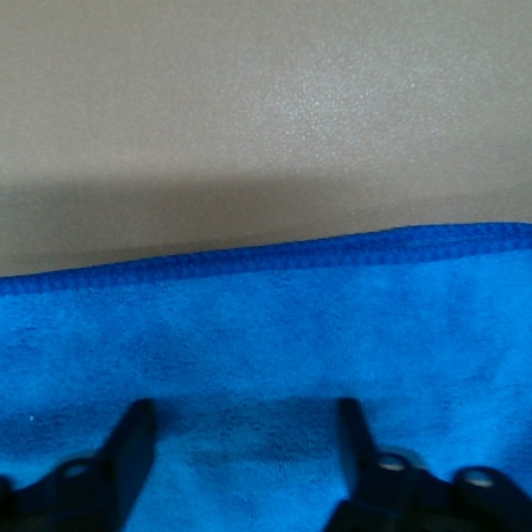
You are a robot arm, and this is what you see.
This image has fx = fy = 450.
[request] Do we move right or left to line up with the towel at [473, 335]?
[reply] right
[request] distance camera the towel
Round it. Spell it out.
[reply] fourteen centimetres
